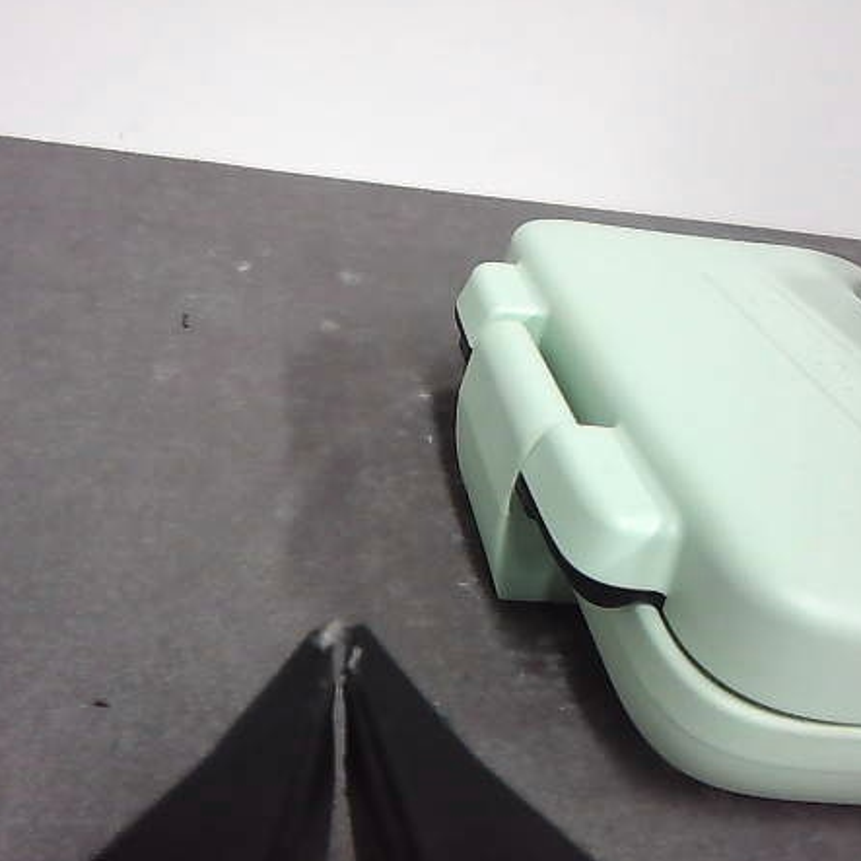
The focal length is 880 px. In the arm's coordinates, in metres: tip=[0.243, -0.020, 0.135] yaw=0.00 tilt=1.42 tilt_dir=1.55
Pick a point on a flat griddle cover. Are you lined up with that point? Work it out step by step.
Flat griddle cover: at (733, 463)
Going straight down, the gripper lands: below the image
Offset right in the image ≈ 0.108 m
Offset up in the image ≈ 0.110 m
Image right, in the arm's axes = (cos(yaw), sin(yaw)) = (cos(0.00), sin(0.00)) = (1.000, 0.000)
Image up, in the arm's axes = (-sin(yaw), cos(yaw)) = (0.000, 1.000)
Move = offset right × image right + offset up × image up = 0.108 × (1.000, 0.000) + 0.110 × (0.000, 1.000) = (0.108, 0.110) m
Goal = tip + move = (0.243, -0.020) + (0.108, 0.110) = (0.351, 0.090) m
Length of the move = √(0.108² + 0.110²) = 0.154 m
Lined up (within 0.02 m)? 0.154 ≥ 0.02, so no
